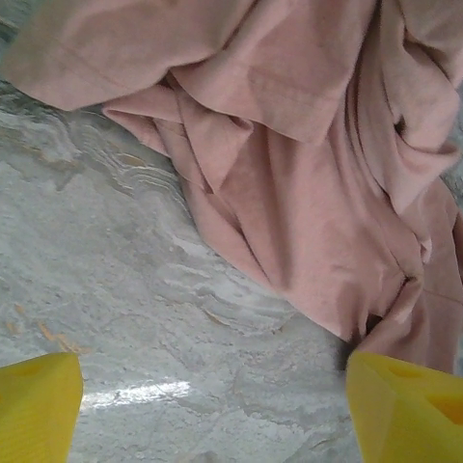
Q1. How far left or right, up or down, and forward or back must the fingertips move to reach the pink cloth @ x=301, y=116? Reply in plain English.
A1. To get to the pink cloth: 4.6 centimetres to the right, 4.1 centimetres up and 13.5 centimetres forward.

